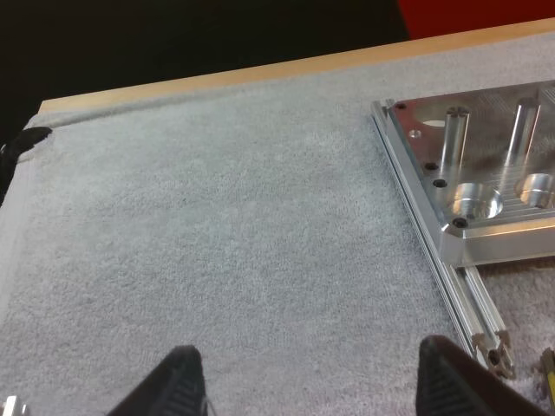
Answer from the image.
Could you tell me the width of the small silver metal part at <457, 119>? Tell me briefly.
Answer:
Around 16 mm, I'd say.
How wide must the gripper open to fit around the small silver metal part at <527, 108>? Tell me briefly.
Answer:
About 16 mm across.
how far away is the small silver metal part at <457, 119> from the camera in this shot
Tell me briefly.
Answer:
384 mm.
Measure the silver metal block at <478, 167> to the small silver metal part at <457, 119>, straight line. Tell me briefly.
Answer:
Just about 44 mm.
